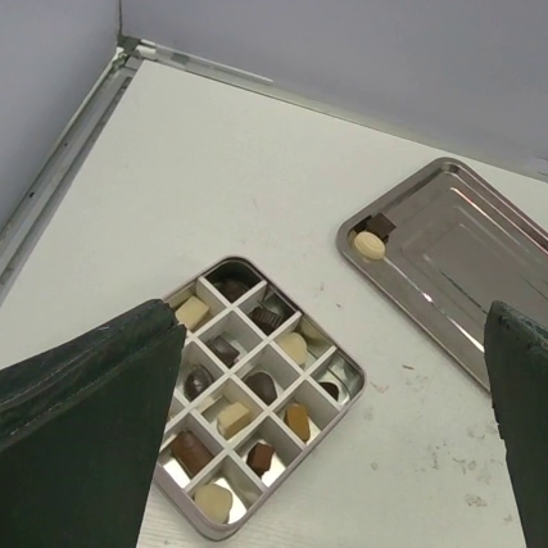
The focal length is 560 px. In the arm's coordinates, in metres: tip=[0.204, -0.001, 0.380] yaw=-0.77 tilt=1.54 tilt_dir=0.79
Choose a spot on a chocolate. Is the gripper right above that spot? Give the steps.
Chocolate: pixel (191, 454)
Spot straight below the gripper: (204, 543)
Offset right in the picture: about -0.022 m
Offset up in the picture: about 0.055 m
Picture right, in the arm's axes = (cos(yaw), sin(yaw)) = (cos(-0.77), sin(-0.77)) = (0.718, -0.696)
Picture up, in the arm's axes = (-sin(yaw), cos(yaw)) = (0.696, 0.718)
Move = offset right * picture right + offset up * picture up = -0.022 * (0.718, -0.696) + 0.055 * (0.696, 0.718) = (0.022, 0.055) m
Target = tip + move = (0.204, -0.001) + (0.022, 0.055) = (0.226, 0.054) m
Length of the move = sqrt(0.022^2 + 0.055^2) = 0.059 m
Lined up (within 0.02 m)? 0.059 >= 0.02, so no
